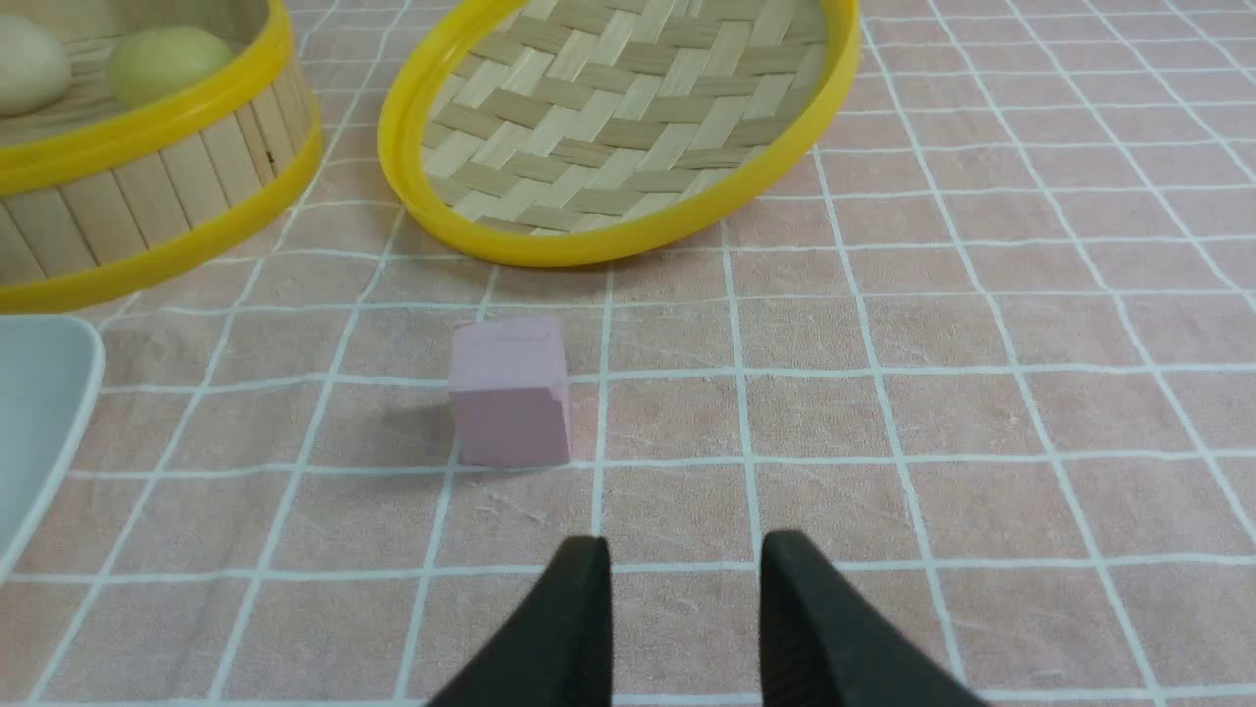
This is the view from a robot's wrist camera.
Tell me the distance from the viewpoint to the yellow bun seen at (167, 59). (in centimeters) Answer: roughly 39 centimeters
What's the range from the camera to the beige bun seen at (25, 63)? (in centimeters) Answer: roughly 46 centimeters
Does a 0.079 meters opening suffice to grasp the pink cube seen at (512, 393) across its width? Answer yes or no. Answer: yes
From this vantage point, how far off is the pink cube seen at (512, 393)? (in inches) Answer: roughly 10 inches
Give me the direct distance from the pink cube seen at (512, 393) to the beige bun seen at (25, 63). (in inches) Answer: roughly 15 inches
